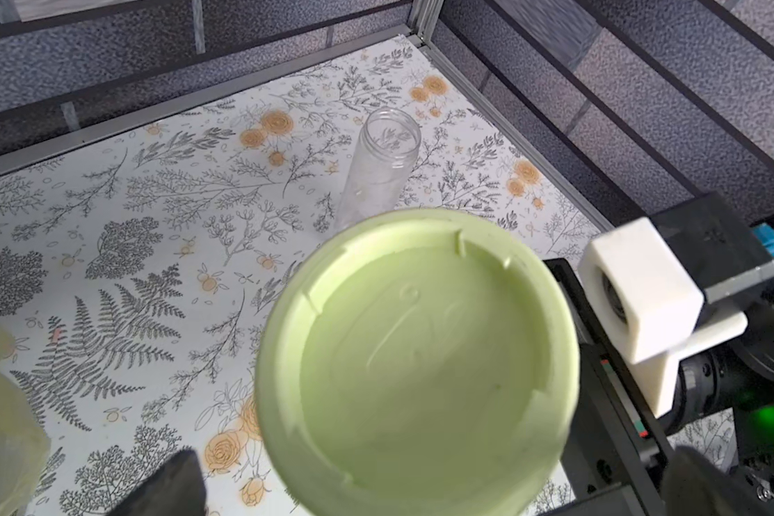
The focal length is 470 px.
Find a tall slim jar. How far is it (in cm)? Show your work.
Pixel: (382, 163)
Edge pixels: (350, 165), (406, 181)
Apparent size = √((406 − 350)² + (181 − 165)²) = 58 px
Actual size ≈ 5.3 cm
Distance from the camera = focal length × actual size / apparent size = 470 × 5.3 / 58 = 42.9 cm
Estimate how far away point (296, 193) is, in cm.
55.2
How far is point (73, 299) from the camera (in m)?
0.41
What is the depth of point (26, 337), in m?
0.39
